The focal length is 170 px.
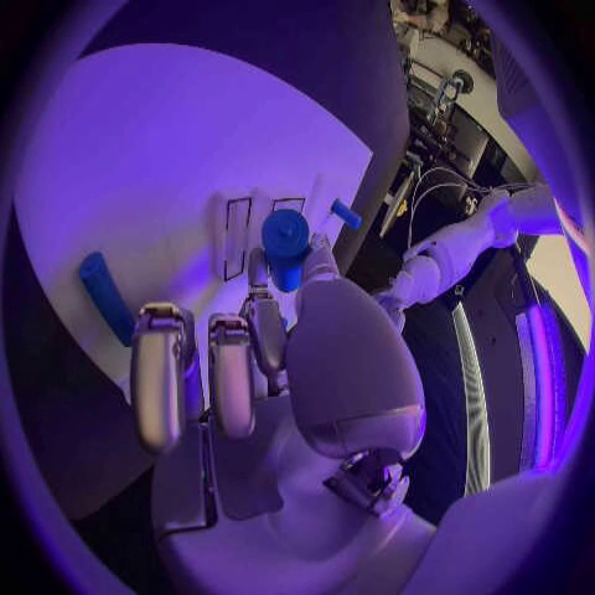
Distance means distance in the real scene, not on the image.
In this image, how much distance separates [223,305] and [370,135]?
0.951ft

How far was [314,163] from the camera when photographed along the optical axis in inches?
5.84

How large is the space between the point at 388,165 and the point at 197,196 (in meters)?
0.50

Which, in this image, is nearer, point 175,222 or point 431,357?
point 175,222

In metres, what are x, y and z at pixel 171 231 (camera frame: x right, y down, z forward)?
(-0.074, -0.031, 0.081)

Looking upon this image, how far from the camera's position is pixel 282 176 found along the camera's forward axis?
0.13m

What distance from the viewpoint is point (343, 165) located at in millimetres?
193

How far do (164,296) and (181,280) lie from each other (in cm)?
1.6

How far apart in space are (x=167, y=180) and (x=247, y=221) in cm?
5.8

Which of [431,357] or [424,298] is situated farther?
[431,357]

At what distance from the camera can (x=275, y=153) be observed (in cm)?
11.0

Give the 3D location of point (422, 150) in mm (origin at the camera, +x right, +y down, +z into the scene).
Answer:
(486, -445, 431)

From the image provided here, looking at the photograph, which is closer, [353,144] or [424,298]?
[353,144]

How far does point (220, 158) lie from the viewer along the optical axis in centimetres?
8.1

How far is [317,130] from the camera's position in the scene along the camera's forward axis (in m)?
0.13

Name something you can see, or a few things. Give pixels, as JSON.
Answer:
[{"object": "blue rod", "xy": [103, 296]}]

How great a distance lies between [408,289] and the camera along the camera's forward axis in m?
0.31

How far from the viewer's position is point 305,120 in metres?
0.11
